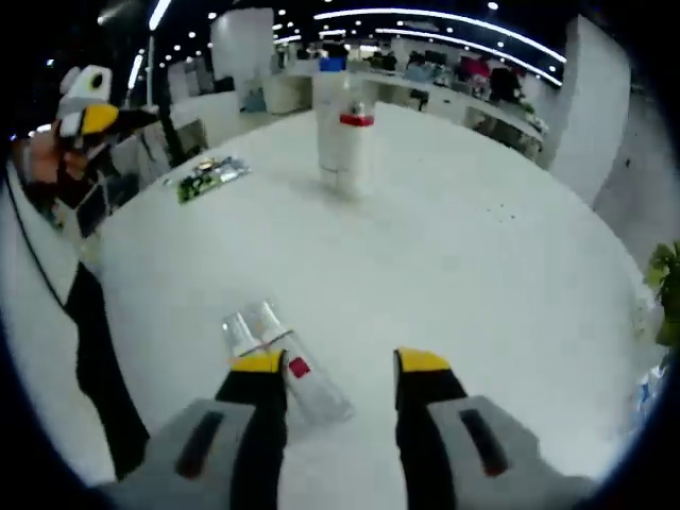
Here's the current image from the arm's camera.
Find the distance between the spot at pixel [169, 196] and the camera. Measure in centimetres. I'd estimate 35 centimetres.
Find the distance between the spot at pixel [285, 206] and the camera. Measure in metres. Close to 0.32 metres.
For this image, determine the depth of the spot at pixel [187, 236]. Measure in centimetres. The depth is 27 centimetres.
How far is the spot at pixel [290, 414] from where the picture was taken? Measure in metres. Roughly 0.15 metres.
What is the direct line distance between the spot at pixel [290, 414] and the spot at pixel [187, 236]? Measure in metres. About 0.28 metres apart.
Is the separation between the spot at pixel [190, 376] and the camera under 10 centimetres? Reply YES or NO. NO
